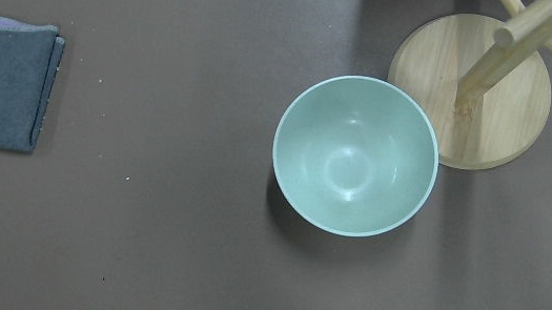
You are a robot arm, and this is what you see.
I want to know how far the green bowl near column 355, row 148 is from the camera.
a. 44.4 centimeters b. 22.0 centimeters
a
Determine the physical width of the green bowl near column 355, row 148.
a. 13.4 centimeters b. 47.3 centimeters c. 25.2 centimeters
a
